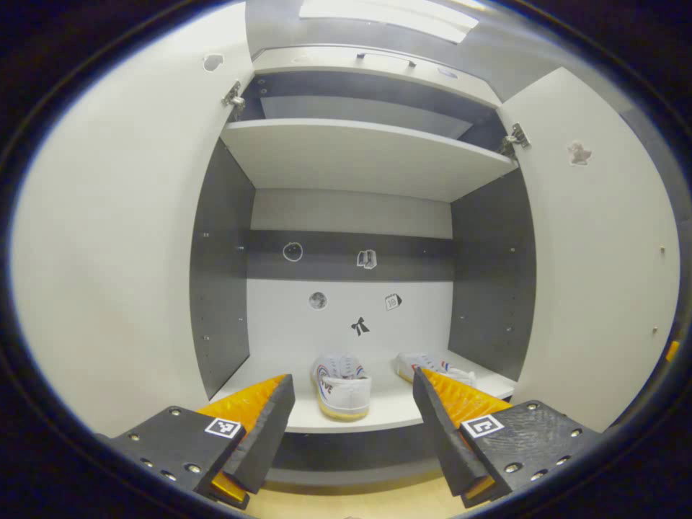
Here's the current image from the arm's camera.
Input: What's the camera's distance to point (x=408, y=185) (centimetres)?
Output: approximately 51.1 cm
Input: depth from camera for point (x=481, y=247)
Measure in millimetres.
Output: approximately 469 mm
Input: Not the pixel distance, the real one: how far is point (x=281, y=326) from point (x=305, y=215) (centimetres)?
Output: approximately 31.1 cm
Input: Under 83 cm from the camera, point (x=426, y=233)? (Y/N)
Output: Y
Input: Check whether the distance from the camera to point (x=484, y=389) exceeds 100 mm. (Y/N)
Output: Y
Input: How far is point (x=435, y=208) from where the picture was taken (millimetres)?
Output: approximately 602 mm
